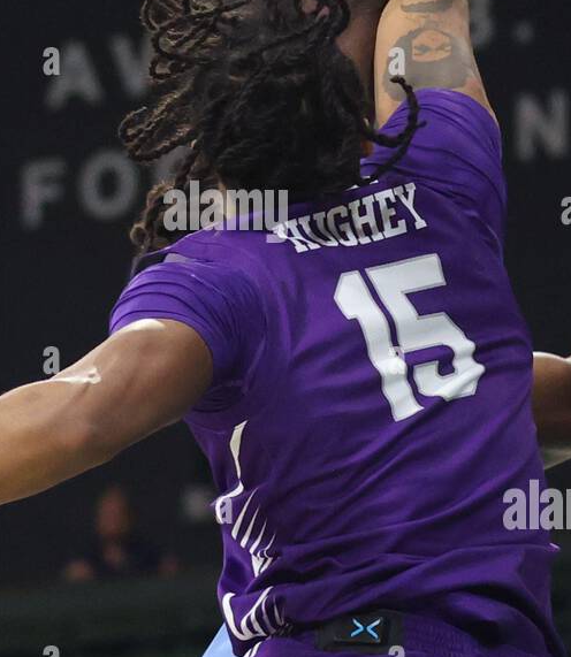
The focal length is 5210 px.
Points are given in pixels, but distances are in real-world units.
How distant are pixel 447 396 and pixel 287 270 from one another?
9.9 inches

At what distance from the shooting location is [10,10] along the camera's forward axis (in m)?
29.9

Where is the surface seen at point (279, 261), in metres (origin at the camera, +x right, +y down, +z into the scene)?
(-0.01, -0.08, 6.45)

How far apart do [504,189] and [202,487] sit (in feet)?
68.6

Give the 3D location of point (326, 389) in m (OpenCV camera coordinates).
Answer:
(0.05, 0.07, 6.32)

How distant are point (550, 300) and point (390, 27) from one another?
19.6m

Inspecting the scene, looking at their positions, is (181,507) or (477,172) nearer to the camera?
(477,172)

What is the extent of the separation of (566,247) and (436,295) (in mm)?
20023

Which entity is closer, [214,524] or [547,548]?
[547,548]

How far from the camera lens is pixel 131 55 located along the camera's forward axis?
1138 inches

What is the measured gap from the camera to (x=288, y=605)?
6.35m

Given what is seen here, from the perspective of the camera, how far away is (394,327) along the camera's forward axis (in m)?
6.43

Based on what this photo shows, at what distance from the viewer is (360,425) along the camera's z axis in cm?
633

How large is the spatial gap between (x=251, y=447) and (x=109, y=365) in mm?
399

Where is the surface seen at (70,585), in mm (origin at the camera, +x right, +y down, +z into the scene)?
(-1031, 1233, 25038)

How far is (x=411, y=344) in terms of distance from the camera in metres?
6.44

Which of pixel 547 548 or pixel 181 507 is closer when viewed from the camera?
pixel 547 548

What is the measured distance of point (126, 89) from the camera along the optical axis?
94.6ft

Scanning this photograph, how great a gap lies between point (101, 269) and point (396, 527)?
2266 centimetres

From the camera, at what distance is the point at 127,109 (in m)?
29.0

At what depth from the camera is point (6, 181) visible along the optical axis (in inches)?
1170
